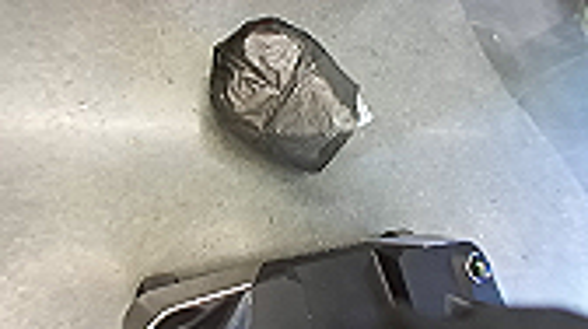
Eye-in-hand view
Estimate the bag at pixel (285, 92)'s real width, not how big it looks in the image. A rough figure will do.
13 inches

